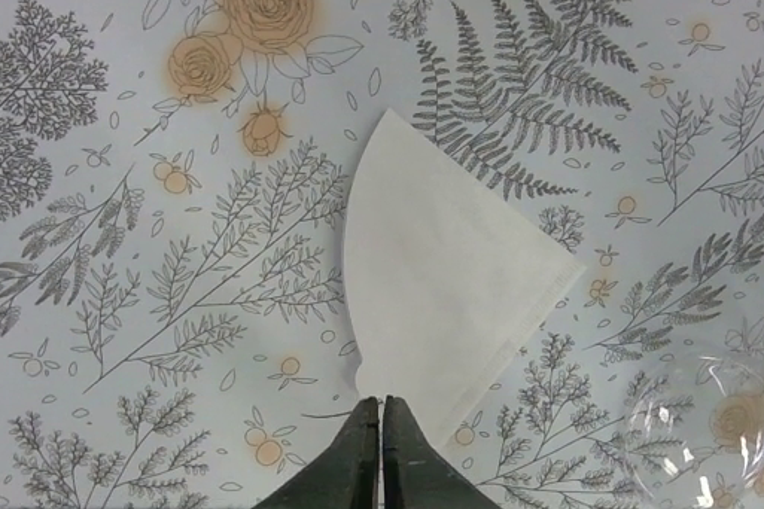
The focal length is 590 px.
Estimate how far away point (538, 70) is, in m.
0.27
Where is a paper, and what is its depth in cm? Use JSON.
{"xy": [453, 280], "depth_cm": 27.4}
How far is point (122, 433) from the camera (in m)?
0.27
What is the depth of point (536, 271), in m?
0.28
